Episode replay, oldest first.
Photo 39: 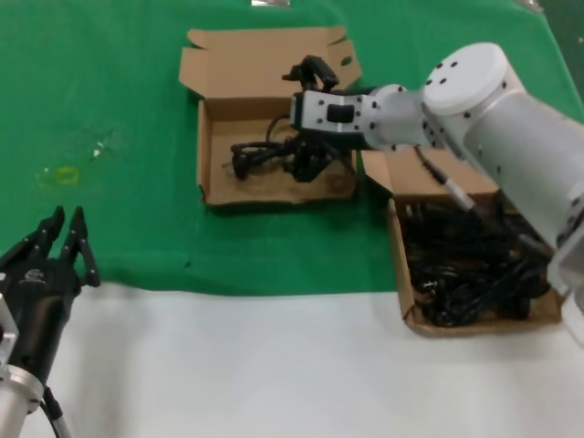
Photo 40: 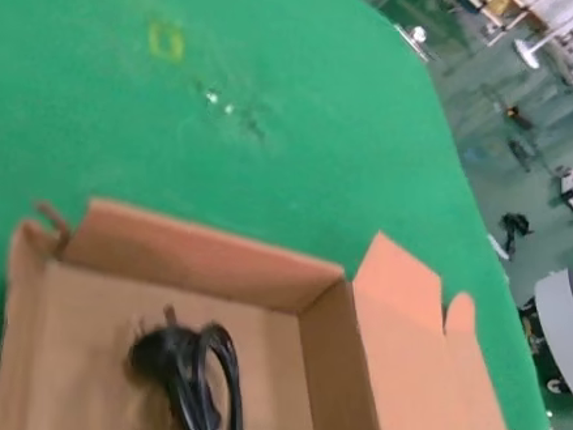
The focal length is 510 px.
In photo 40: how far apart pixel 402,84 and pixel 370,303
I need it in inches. 17.6 inches.
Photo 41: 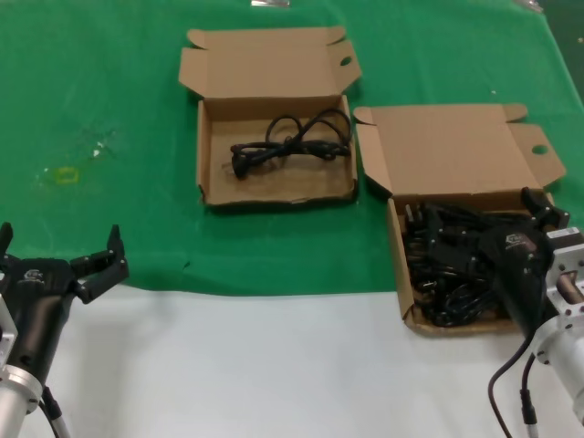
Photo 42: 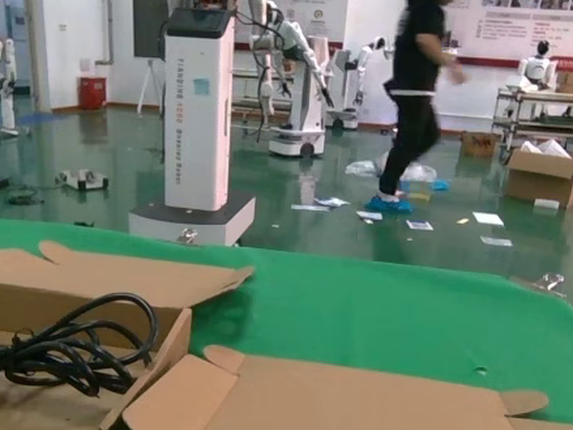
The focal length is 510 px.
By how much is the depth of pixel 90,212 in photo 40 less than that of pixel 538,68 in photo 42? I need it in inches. 212.9 inches.
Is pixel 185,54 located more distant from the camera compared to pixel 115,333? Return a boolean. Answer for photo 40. True
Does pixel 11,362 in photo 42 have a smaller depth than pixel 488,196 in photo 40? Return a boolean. True
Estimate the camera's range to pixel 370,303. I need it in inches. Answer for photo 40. 13.9 inches.
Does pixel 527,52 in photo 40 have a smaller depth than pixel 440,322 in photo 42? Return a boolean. False
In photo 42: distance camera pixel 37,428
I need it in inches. 15.0 inches.
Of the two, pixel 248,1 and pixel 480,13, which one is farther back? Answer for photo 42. Pixel 480,13.
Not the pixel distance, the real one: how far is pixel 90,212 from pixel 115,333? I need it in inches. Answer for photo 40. 2.8 inches.
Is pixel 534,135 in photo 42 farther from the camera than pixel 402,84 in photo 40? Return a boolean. True
